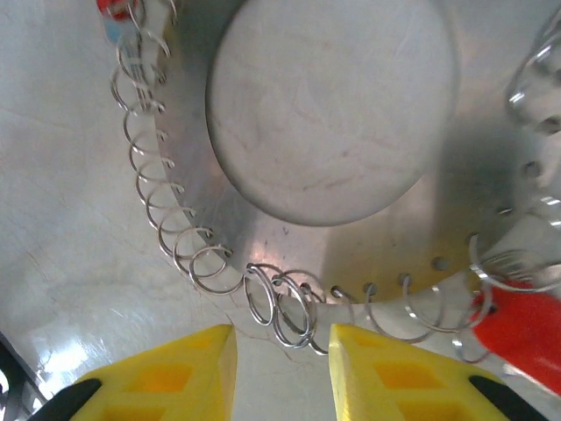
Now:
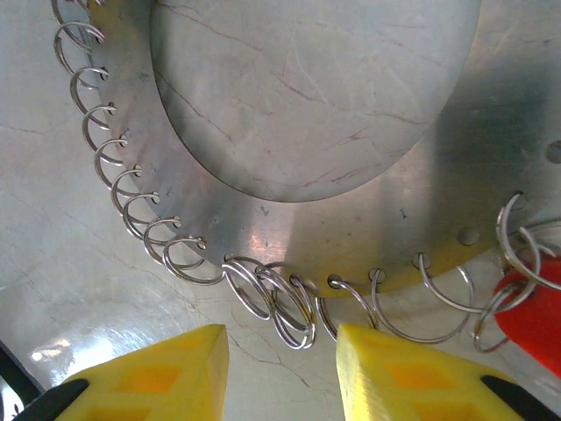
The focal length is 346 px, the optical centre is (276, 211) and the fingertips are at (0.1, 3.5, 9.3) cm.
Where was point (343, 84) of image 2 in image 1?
[341, 114]
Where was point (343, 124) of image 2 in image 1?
[338, 145]
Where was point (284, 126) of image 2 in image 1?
[291, 141]
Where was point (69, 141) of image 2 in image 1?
[98, 139]
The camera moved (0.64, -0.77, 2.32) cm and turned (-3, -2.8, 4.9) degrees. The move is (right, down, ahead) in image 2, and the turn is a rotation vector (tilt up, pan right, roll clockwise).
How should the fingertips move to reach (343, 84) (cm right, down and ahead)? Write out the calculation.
In image 1: (341, 114)
Lens distortion: small
Without the rotation = (341, 114) rotated by (3, 2.8, -4.9) degrees = (350, 87)
Shift in x = 350 - 343 = 7 px, too small to triangulate
Depth by eye ≈ 8.5 cm
Right of the camera = (x - centre x) · depth / focal length = (343 - 276) · 8.5 / 346 = 1.6 cm
Down from the camera = (y - centre y) · depth / focal length = (84 - 211) · 8.5 / 346 = -3.1 cm
Offset = (right, down, depth) - fingertips = (1.6, -3.1, 8.5) - (0.1, 3.5, 9.3) = (1.5, -6.6, -0.8) cm
Between the fingers? no
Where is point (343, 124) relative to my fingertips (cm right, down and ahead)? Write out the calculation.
In image 1: (338, 145)
Lens distortion: small
Without the rotation = (338, 145) rotated by (3, 2.8, -4.9) degrees = (350, 119)
Shift in x = 350 - 343 = 7 px, too small to triangulate
Depth by eye ≈ 8.8 cm
Right of the camera = (x - centre x) · depth / focal length = (343 - 276) · 8.8 / 346 = 1.7 cm
Down from the camera = (y - centre y) · depth / focal length = (124 - 211) · 8.8 / 346 = -2.2 cm
Offset = (right, down, depth) - fingertips = (1.7, -2.2, 8.8) - (0.1, 3.5, 9.3) = (1.6, -5.7, -0.5) cm
Between the fingers? no
